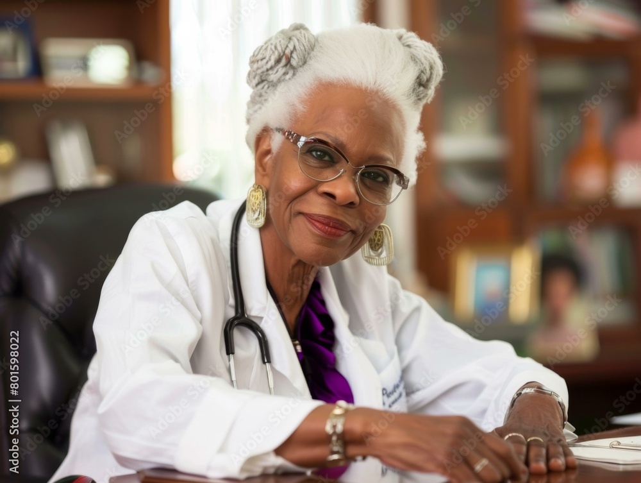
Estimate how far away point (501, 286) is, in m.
2.85
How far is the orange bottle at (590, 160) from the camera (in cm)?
297.2
